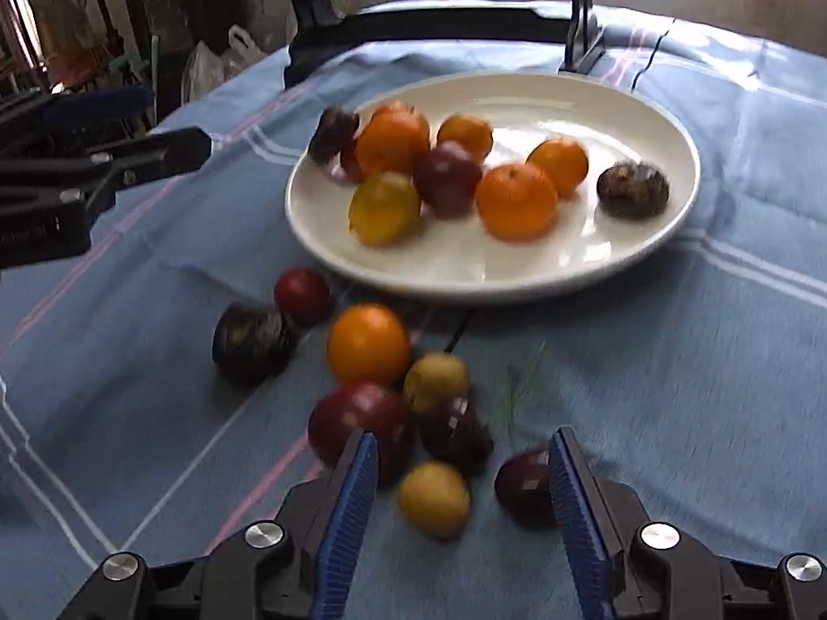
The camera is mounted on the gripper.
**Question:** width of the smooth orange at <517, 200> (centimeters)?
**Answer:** Close to 4.4 centimeters.

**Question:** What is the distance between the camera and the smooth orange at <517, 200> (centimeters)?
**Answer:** About 25.4 centimeters.

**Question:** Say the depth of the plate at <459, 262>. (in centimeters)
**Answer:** Roughly 26.5 centimeters from the viewpoint.

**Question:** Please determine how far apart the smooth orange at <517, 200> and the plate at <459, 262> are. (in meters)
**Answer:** Just about 0.045 meters.

